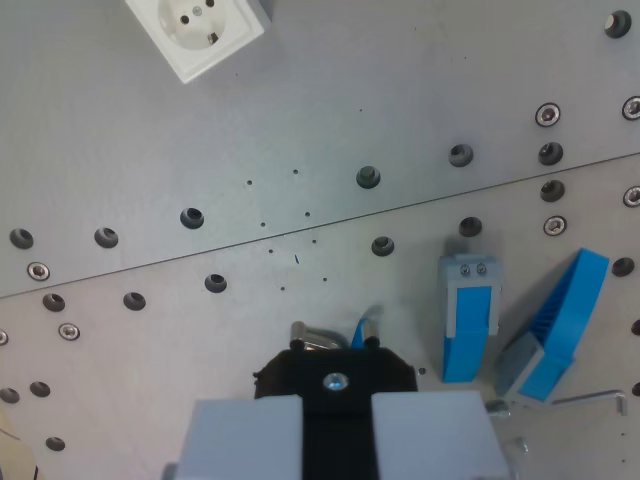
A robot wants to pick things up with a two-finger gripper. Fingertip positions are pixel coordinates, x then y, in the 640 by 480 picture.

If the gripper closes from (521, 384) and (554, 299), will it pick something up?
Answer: No

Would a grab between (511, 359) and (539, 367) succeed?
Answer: No

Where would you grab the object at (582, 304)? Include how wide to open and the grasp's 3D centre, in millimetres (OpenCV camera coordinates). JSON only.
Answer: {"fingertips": [[487, 336], [586, 350]], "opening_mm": 88, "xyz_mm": [184, 78, 522]}

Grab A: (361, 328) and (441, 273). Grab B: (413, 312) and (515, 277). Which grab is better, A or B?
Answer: B

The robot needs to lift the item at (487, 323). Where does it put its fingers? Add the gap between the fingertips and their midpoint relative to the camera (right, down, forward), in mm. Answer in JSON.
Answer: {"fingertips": [[417, 310], [506, 314]], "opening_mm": 74, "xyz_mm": [116, 49, 504]}

